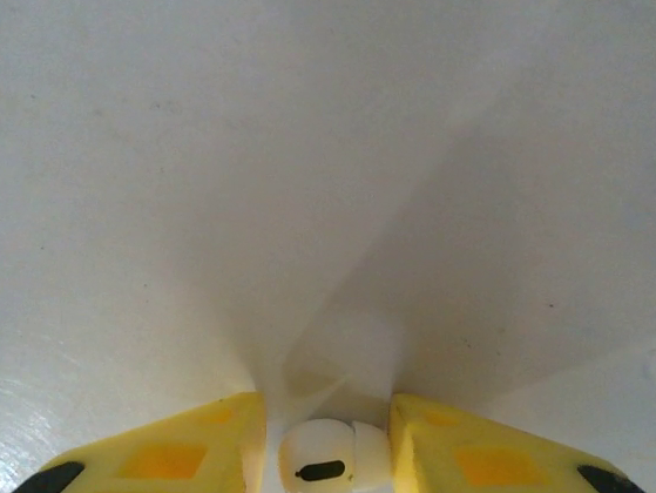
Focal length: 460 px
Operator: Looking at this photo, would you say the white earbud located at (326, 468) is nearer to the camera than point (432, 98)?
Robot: No.
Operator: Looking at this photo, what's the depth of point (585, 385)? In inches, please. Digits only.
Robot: 3.3
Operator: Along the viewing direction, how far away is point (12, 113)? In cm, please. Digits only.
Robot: 6.7
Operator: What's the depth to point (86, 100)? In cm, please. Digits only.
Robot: 6.5
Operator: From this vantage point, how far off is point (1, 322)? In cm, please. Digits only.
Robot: 8.7
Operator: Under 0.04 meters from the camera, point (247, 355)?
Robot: No.
